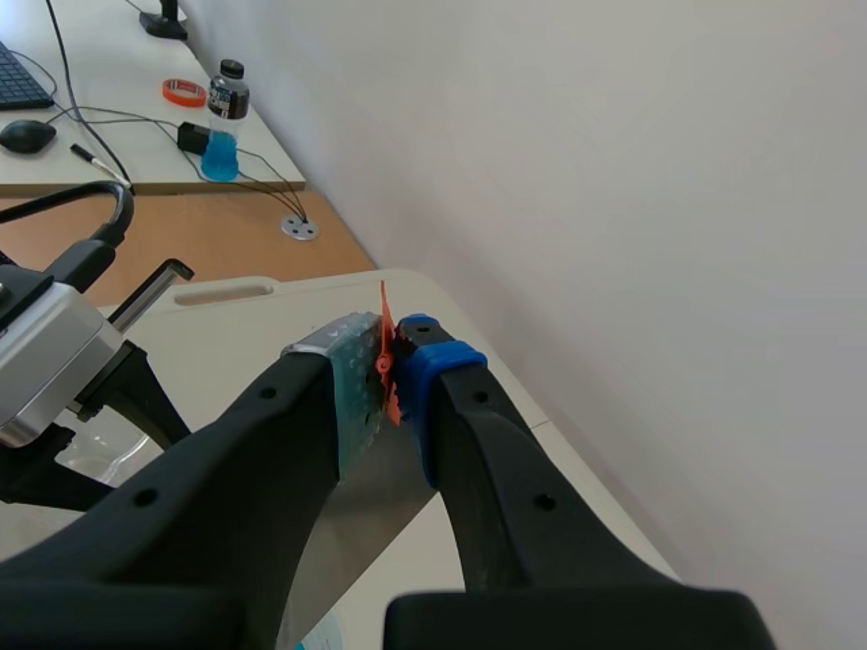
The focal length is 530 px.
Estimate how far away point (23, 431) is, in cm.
18.1
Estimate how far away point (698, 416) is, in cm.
62.0
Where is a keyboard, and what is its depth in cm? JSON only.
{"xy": [22, 98], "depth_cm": 95.0}
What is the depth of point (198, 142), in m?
1.04
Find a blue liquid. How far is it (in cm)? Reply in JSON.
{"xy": [221, 152], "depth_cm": 100.7}
